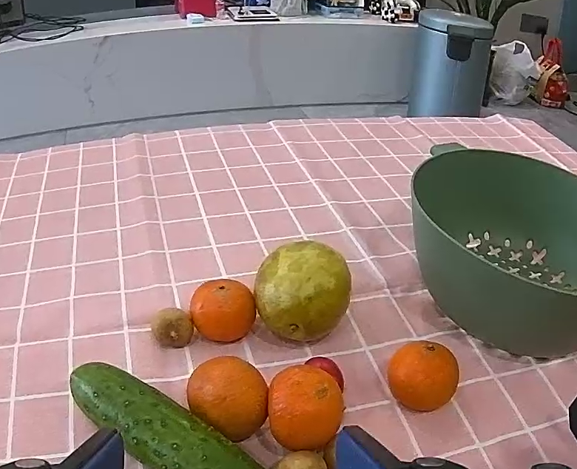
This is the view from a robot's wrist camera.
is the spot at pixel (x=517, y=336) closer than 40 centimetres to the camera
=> Yep
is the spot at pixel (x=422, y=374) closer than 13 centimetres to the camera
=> Nope
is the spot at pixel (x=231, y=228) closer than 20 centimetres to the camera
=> Nope
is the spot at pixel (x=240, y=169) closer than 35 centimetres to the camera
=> Nope
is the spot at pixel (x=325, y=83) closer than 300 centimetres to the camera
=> Yep
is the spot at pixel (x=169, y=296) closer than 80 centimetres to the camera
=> Yep
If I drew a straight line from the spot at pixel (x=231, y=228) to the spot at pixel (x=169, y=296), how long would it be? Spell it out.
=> Ten centimetres
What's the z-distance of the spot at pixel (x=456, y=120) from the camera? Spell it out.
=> Seventy-four centimetres
